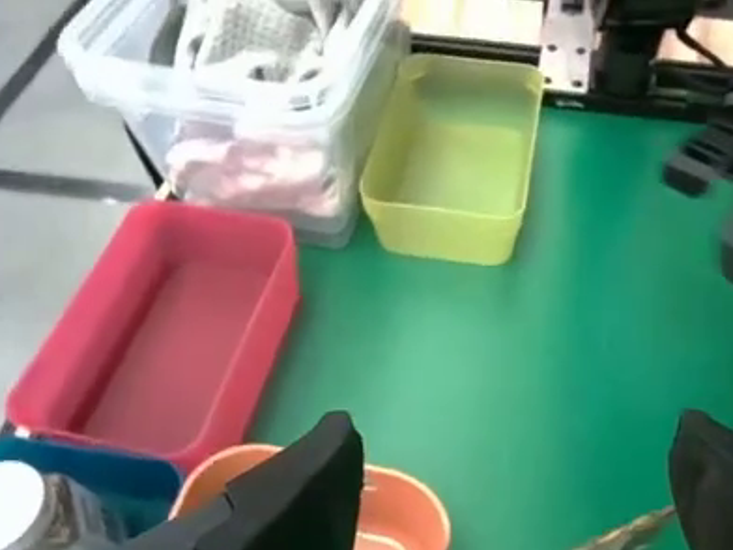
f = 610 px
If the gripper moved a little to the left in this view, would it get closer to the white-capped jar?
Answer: yes
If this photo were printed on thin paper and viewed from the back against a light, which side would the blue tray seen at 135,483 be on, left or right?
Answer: right
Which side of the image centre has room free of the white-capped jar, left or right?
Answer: right
